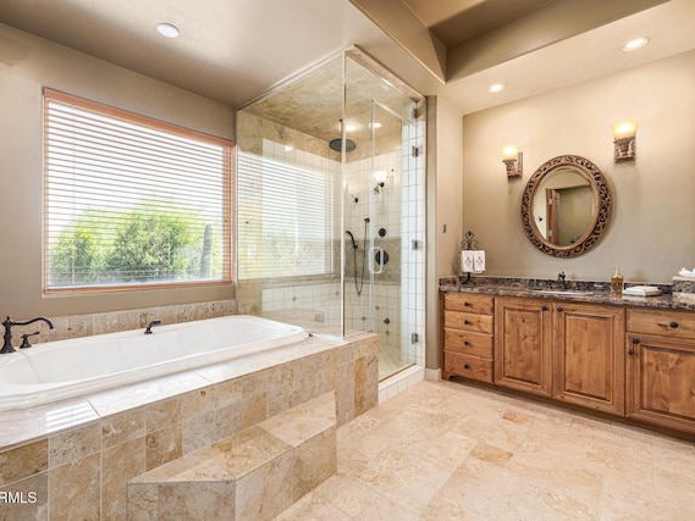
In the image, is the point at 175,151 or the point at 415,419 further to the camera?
the point at 175,151

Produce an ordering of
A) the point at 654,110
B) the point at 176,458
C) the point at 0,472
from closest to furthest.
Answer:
the point at 0,472
the point at 176,458
the point at 654,110

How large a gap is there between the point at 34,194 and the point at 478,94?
3.51 m

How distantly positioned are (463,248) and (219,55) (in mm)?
2752

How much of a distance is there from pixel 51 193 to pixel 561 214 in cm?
392

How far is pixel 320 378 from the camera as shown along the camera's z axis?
206cm

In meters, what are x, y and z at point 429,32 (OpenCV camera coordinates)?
(0.65, -1.81, 2.64)

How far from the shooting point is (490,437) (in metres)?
2.11

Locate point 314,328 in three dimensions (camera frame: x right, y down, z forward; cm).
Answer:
(-28, 57, 275)

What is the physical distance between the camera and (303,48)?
91.6 inches

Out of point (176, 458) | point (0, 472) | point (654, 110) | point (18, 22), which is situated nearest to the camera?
point (0, 472)

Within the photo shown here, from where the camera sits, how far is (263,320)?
2.84 metres

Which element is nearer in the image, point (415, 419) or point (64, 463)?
point (64, 463)

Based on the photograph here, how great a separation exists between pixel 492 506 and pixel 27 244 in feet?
9.90

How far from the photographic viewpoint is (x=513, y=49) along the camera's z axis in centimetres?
248

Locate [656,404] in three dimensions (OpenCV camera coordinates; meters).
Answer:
(1.91, 0.89, 2.09)

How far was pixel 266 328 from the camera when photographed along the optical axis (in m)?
2.67

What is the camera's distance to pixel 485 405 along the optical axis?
8.43ft

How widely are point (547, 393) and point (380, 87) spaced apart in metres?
2.76

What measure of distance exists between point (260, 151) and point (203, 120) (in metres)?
0.58

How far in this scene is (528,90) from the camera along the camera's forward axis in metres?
2.97

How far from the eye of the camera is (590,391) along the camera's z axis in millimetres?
2328

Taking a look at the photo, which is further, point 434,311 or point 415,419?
point 434,311
